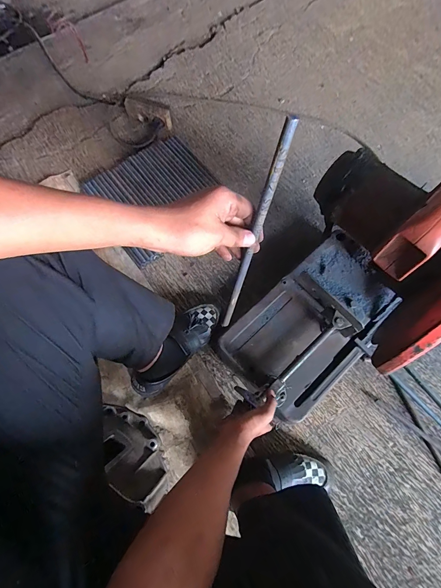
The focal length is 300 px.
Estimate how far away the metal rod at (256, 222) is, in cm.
35.7
